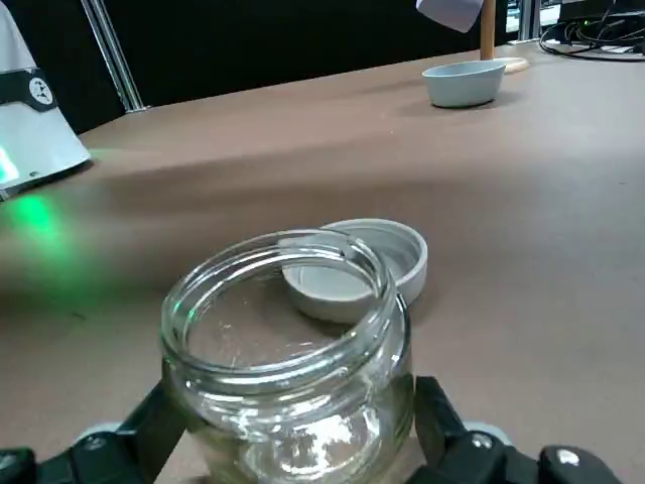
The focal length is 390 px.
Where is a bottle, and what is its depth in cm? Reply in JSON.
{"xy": [288, 372], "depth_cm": 11.2}
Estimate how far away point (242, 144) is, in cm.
59.1
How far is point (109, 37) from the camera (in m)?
1.09
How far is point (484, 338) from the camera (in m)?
0.18
